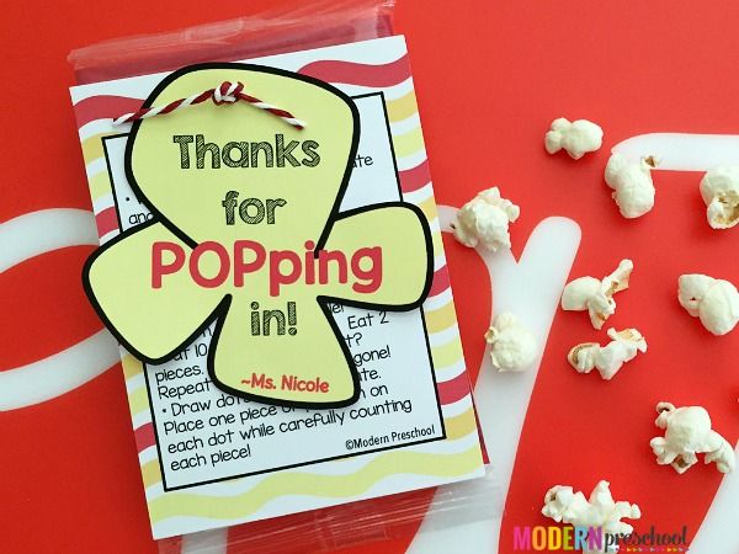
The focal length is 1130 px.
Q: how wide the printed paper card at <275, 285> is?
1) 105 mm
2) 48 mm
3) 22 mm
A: 1
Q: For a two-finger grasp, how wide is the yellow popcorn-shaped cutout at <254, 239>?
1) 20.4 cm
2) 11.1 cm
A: 2
